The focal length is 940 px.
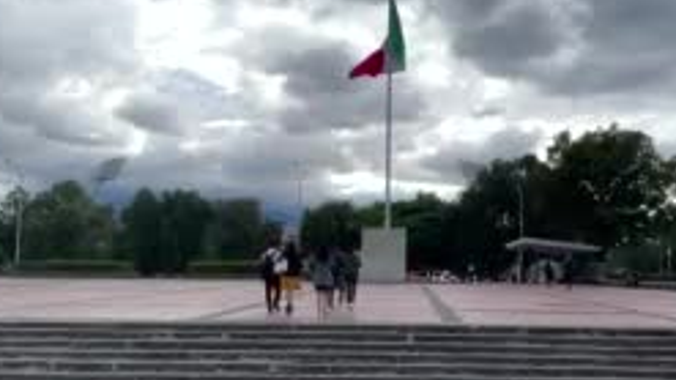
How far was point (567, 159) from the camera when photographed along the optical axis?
44.4 meters

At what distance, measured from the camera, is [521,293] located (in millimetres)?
26205

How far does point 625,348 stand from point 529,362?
48.5 inches

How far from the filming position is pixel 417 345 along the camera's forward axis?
10.5 metres

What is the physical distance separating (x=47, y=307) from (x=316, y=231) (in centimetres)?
6414

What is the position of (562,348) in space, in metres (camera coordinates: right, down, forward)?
(2.55, 1.81, 10.41)

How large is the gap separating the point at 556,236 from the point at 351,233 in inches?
1084

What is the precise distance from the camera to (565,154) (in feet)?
147

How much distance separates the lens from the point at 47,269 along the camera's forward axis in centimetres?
4751

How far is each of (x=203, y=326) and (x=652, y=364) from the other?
5.11 metres

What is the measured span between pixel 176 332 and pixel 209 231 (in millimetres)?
63458

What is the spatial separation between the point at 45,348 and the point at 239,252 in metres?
65.8

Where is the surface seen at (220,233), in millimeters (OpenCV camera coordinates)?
(-9379, 3605, 76043)

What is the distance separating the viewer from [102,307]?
16.5 m

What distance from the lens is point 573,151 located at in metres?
44.2

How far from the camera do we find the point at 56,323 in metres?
11.2

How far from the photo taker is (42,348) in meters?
10.4

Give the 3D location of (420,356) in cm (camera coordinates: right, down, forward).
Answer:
(91, 185, 1022)
